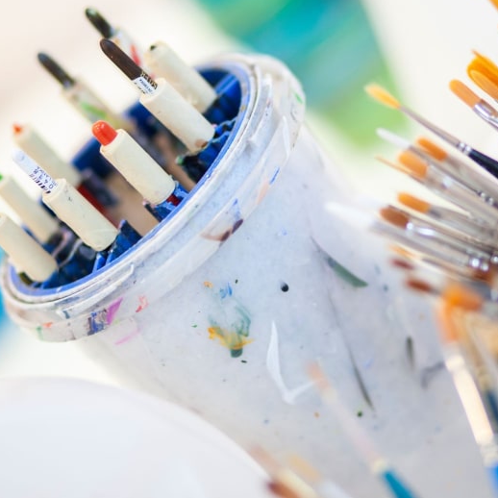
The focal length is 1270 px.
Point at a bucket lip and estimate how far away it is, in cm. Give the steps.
Location: (186, 218)
Endpoints: (41, 336), (298, 86)
Span in pixels = √((298 − 41)² + (336 − 86)²) = 359 px
Actual span ≈ 13.3 cm
Distance = focal length × actual span ÷ span in pixels = 1270 × 13.3 ÷ 359 = 47.1 cm
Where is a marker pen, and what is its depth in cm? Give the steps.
Location: (79, 213)
Endpoints: (12, 154), (122, 252)
Span in pixels = √((122 − 12)² + (252 − 154)²) = 147 px
Actual span ≈ 5.5 cm
Distance = focal length × actual span ÷ span in pixels = 1270 × 5.5 ÷ 147 = 47.5 cm
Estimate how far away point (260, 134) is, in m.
0.476
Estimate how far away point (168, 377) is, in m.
0.493
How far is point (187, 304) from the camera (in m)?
0.475
